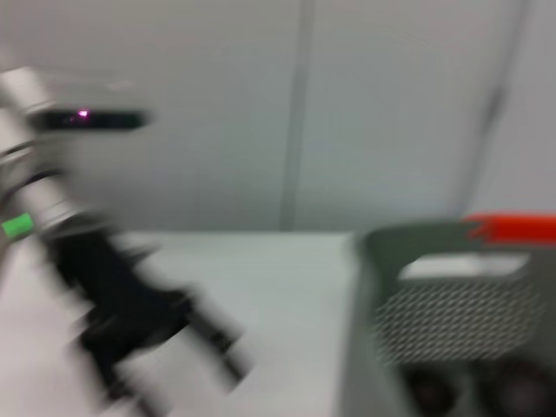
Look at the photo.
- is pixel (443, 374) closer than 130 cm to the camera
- Yes.
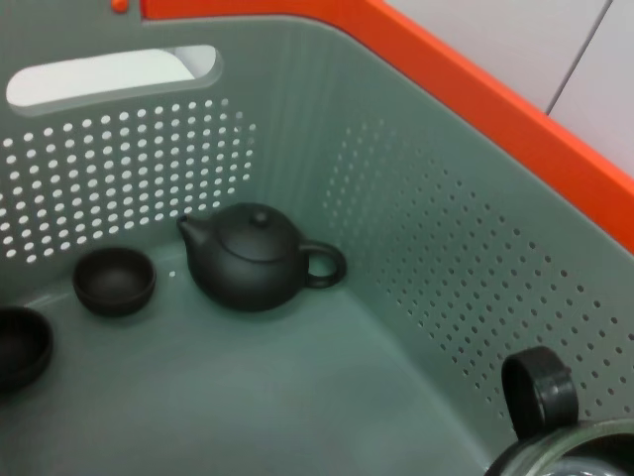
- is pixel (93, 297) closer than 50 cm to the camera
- Yes.
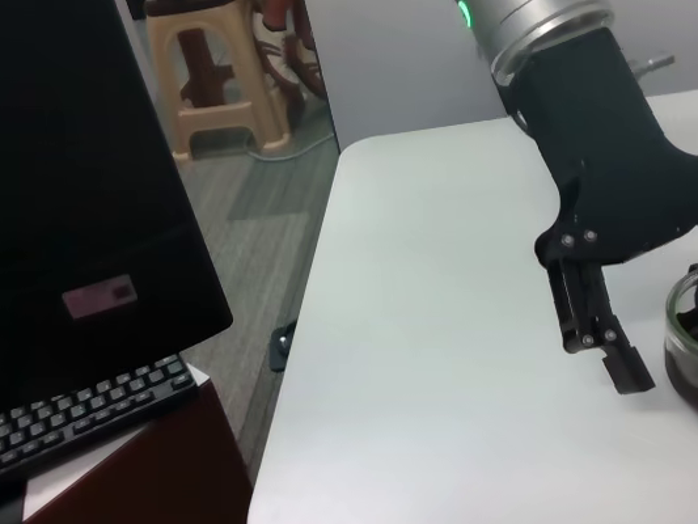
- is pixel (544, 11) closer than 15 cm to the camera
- No.
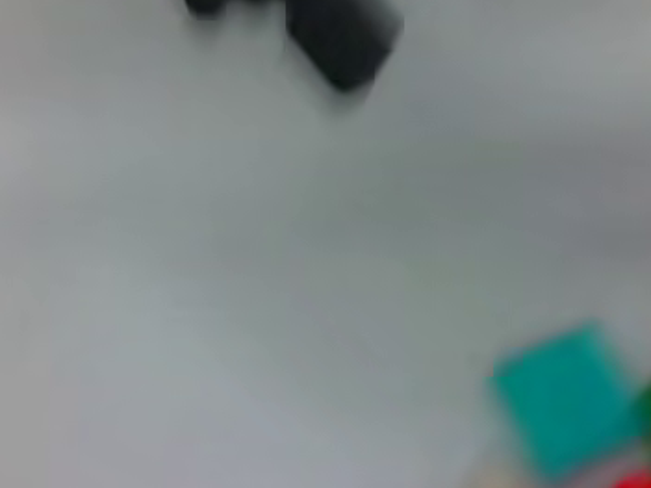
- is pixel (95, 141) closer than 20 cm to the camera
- No.
